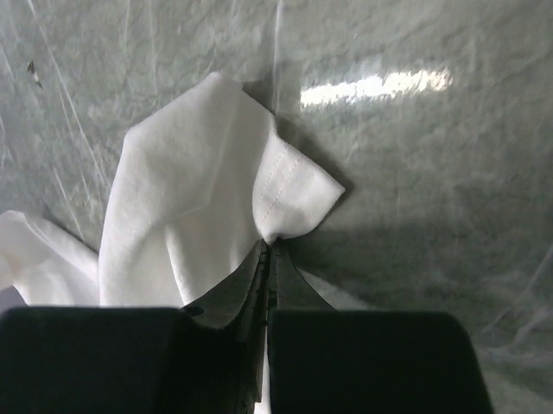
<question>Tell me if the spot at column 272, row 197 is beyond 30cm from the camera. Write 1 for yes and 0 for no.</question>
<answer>0</answer>
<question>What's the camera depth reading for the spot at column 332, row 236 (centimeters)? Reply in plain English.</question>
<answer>It's about 13.0cm away.</answer>
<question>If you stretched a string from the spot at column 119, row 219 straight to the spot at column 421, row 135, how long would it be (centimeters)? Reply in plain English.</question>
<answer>It comes to 12.2cm.</answer>
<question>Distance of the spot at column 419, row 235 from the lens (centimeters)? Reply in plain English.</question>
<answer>The camera is 10.7cm from the spot at column 419, row 235.</answer>
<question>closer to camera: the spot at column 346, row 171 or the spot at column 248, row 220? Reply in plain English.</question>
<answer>The nearer one is the spot at column 346, row 171.</answer>
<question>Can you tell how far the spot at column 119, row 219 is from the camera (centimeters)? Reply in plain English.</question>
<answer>Approximately 14.4cm.</answer>
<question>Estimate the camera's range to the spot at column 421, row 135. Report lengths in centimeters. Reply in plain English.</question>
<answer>9.6cm.</answer>
